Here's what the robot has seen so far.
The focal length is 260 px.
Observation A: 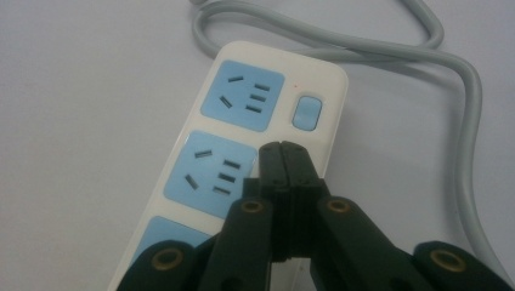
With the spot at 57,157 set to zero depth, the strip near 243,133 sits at -3.1 centimetres.
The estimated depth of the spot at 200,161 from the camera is 11.9 centimetres.
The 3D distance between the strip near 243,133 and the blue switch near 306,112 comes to 3.2 centimetres.
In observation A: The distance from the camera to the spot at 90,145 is 15.6 centimetres.
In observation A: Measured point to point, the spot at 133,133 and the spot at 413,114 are 16.6 centimetres apart.
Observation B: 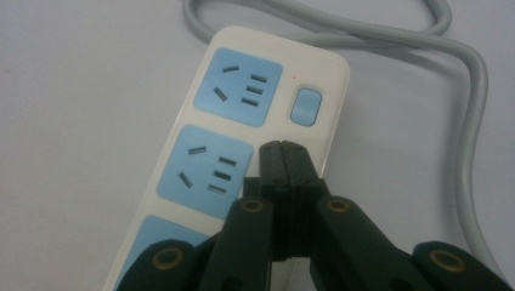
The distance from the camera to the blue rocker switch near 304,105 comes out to 11.9 centimetres.
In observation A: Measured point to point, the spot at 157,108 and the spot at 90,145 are 4.4 centimetres apart.
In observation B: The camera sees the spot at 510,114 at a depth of 14.5 centimetres.
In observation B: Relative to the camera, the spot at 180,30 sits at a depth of 16.4 centimetres.
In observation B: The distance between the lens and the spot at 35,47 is 16.3 centimetres.
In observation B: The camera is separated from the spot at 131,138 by 14.8 centimetres.
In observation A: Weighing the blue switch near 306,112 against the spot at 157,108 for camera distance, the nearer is the blue switch near 306,112.
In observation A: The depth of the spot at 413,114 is 15.4 centimetres.
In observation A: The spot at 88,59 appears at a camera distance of 17.6 centimetres.
